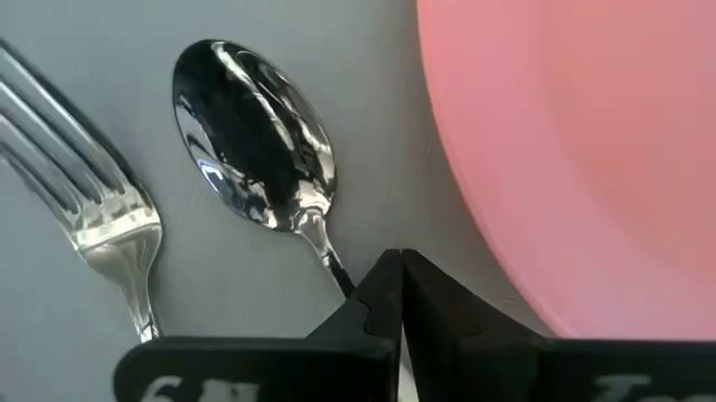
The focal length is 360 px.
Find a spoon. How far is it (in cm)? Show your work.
Position in the image: (257, 145)
Endpoints: (226, 204), (324, 127)
Apparent span = sqrt((324 - 226)^2 + (204 - 127)^2) = 125 px
True span ≈ 3.4 cm
Distance from the camera = focal length * true span / apparent span = 360 * 3.4 / 125 = 9.8 cm
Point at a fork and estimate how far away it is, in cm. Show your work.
Position in the image: (101, 201)
Endpoints: (51, 211), (117, 160)
Apparent span = sqrt((117 - 51)^2 + (211 - 160)^2) = 83 px
True span ≈ 2.3 cm
Distance from the camera = focal length * true span / apparent span = 360 * 2.3 / 83 = 10.0 cm
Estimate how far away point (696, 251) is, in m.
0.110
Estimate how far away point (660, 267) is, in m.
0.111
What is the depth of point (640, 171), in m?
0.109
